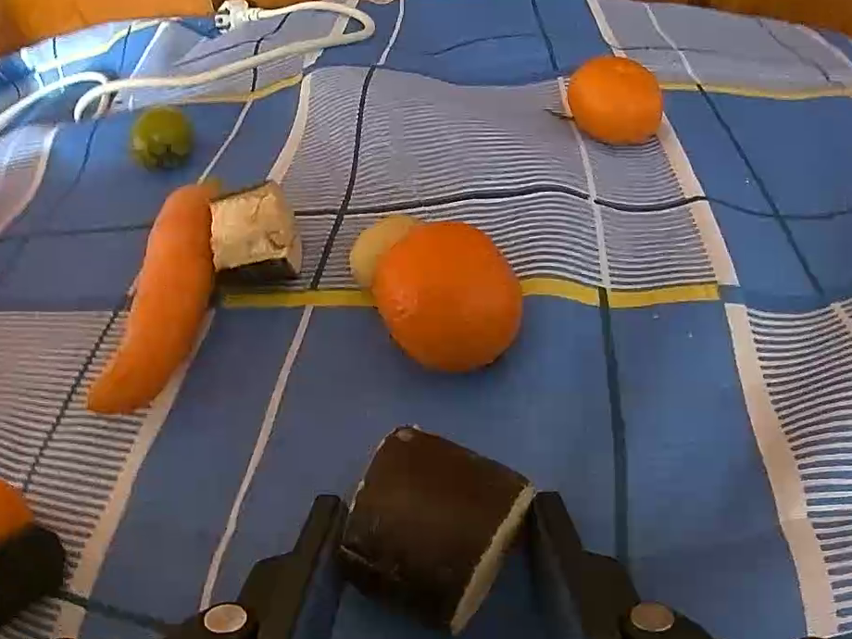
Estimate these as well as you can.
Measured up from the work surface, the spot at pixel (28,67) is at 0.026 m.
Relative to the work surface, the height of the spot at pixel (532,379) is 0.000 m.
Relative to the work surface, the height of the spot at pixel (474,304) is 0.024 m.
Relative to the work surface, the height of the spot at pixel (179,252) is 0.019 m.
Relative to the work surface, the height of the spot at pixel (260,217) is 0.021 m.
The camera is 0.124 m above the work surface.
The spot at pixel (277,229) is 0.018 m above the work surface.
